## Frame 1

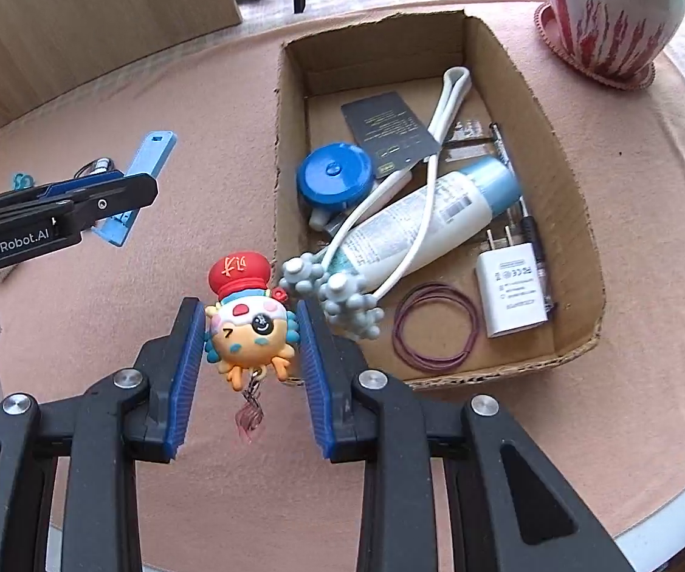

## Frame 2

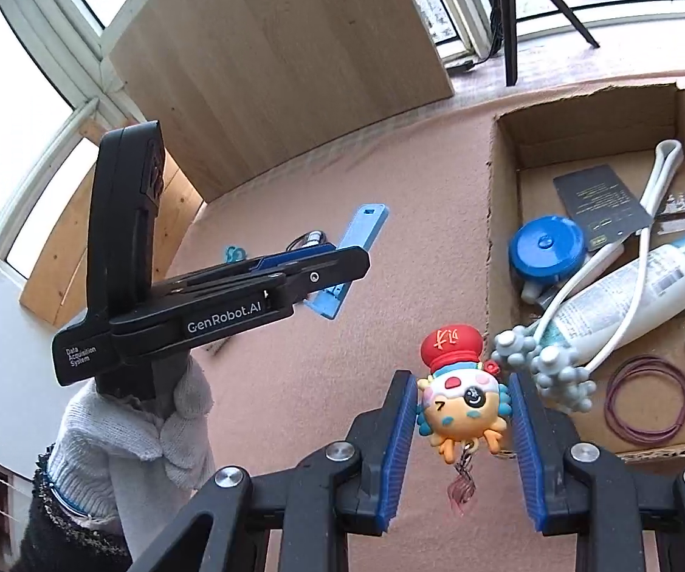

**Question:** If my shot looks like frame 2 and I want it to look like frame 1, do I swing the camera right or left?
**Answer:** right

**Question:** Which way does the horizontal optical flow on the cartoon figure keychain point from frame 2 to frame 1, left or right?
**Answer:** left

